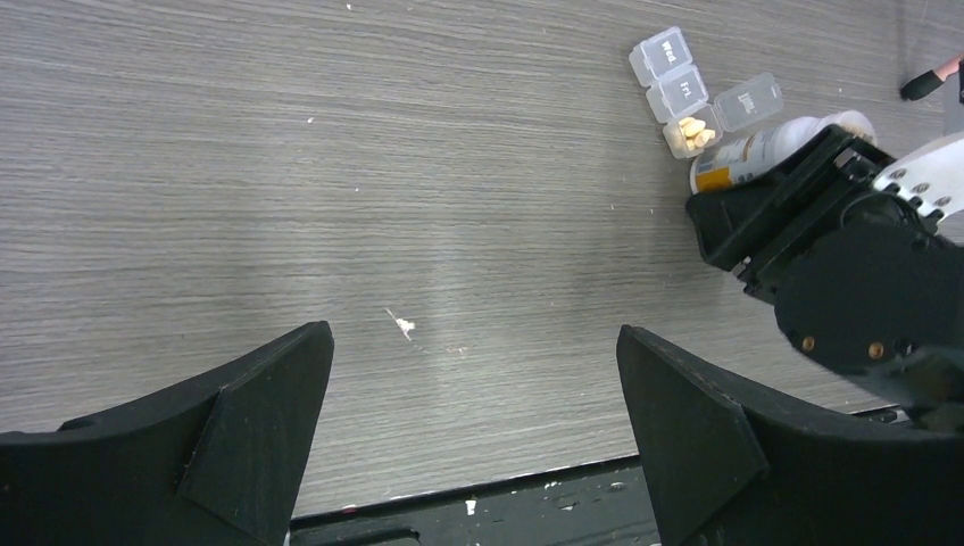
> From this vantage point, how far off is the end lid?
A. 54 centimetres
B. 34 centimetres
B
